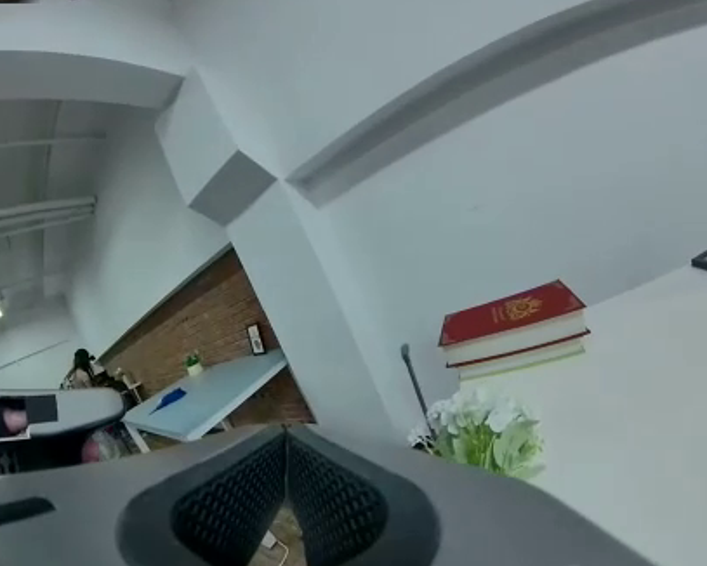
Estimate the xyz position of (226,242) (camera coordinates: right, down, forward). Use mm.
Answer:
(-666, -226, 1279)

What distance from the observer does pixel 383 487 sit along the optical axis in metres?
0.064

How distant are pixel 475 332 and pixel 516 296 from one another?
161 mm

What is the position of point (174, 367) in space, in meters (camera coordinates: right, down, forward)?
(-1.721, 0.837, 2.104)

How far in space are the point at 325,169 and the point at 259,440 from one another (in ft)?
3.817

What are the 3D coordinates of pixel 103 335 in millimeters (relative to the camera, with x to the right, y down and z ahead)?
(-3467, 739, 2595)

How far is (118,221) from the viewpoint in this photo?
1.676m

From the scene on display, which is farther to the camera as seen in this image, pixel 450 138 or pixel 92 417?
pixel 450 138

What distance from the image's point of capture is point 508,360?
46.5cm

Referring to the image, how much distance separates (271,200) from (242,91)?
1.799ft

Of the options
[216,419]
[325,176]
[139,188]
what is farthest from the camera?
[139,188]

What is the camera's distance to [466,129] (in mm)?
882

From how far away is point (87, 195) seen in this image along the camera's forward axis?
1.824m

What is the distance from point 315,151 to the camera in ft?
3.114

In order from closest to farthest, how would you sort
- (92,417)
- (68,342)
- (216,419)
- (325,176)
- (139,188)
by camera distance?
1. (92,417)
2. (216,419)
3. (325,176)
4. (139,188)
5. (68,342)

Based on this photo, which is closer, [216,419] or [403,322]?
[216,419]

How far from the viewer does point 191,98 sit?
865 mm

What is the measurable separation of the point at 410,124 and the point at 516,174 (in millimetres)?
419

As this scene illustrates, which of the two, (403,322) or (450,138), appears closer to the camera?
(450,138)

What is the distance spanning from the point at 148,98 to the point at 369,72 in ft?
3.166

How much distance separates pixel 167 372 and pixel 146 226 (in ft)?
5.297

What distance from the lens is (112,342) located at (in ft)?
8.163

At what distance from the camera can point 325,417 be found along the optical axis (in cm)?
124.7
